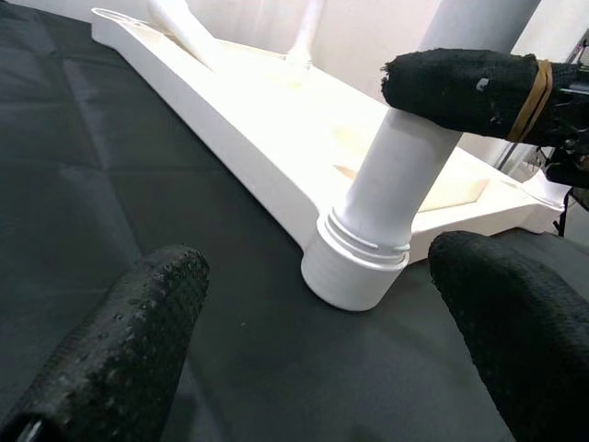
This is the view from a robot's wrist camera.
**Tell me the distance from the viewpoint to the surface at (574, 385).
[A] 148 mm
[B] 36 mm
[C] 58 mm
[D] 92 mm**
C

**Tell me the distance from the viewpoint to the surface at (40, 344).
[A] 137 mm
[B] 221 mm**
A

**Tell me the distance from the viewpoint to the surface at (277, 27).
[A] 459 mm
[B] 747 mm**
B

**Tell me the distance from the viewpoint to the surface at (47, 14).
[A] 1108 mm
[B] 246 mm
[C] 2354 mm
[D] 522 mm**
D

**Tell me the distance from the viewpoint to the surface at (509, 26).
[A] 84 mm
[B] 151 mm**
B

